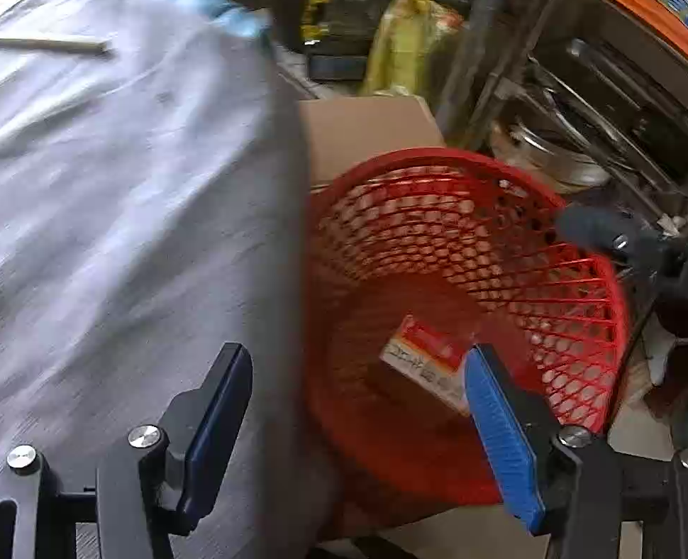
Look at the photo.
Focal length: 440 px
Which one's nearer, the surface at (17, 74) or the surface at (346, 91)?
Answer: That would be the surface at (17, 74).
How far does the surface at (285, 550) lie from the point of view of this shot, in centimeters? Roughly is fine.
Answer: It's roughly 15 centimetres from the lens.
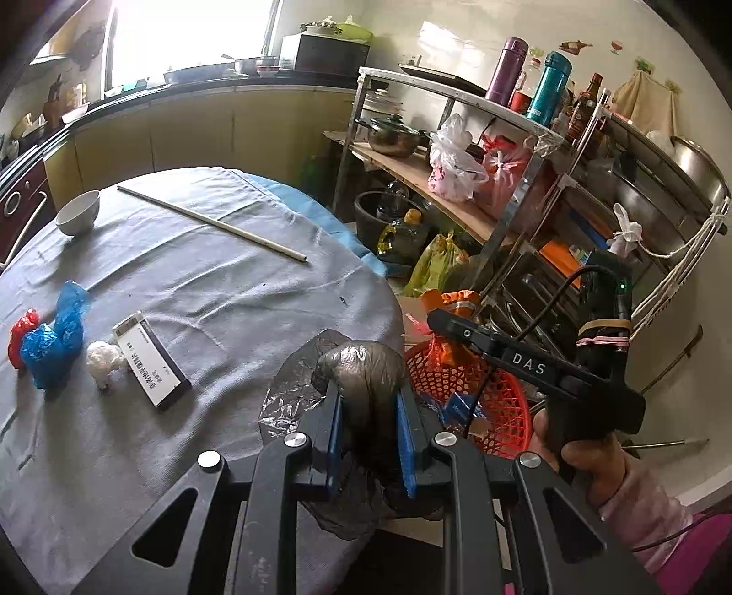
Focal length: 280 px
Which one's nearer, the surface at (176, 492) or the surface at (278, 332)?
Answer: That would be the surface at (176, 492).
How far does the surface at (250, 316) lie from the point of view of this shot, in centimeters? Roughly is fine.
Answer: It's roughly 30 centimetres from the lens.
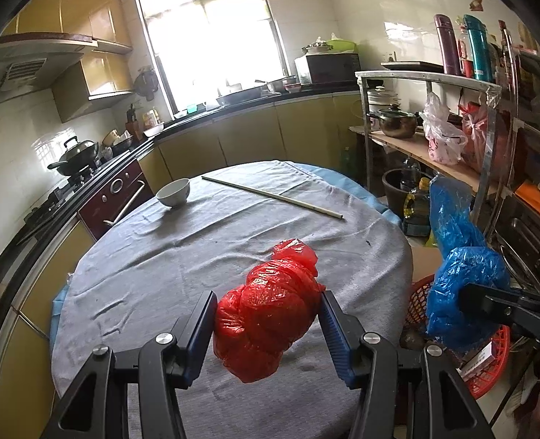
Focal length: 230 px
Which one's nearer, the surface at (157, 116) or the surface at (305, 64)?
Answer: That would be the surface at (305, 64).
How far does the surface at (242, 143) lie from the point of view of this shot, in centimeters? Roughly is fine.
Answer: It's roughly 146 centimetres from the lens.
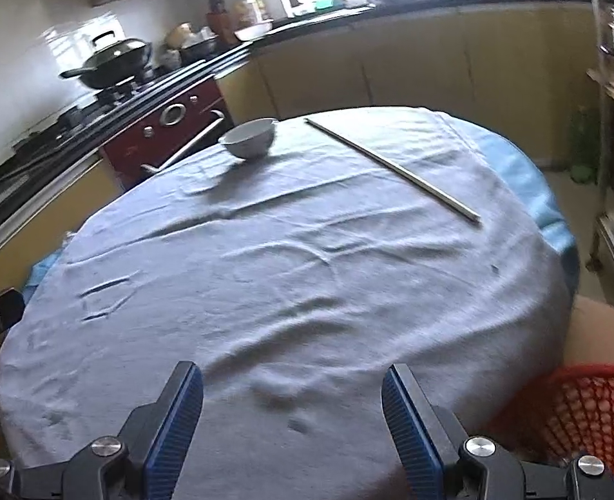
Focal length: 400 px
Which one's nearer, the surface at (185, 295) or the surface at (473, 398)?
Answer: That would be the surface at (473, 398).
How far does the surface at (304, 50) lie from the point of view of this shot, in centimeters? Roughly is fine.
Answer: It's roughly 147 centimetres from the lens.
